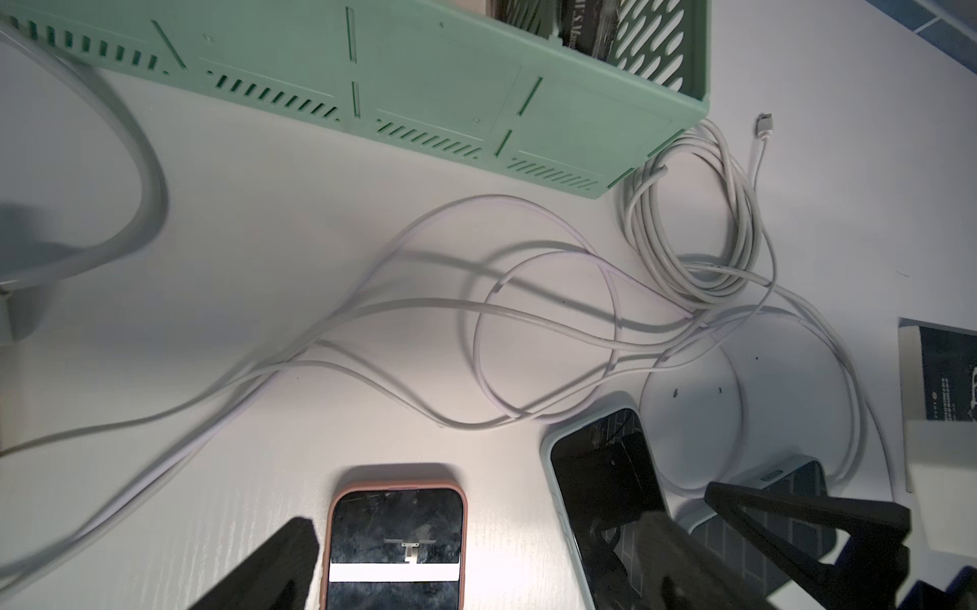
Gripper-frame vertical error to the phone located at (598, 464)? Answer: down: 8.5 cm
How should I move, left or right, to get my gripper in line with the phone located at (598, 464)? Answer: right
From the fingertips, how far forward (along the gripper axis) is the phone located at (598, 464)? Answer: approximately 9.5 cm
